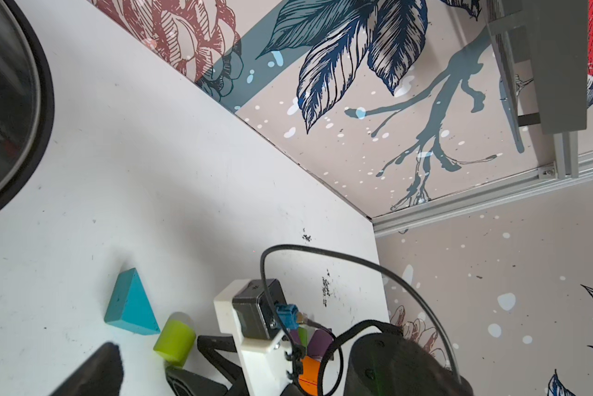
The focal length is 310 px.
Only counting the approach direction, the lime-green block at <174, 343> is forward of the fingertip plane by 13.7cm.
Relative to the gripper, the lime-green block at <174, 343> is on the left.
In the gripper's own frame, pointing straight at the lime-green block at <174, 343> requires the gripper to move down.
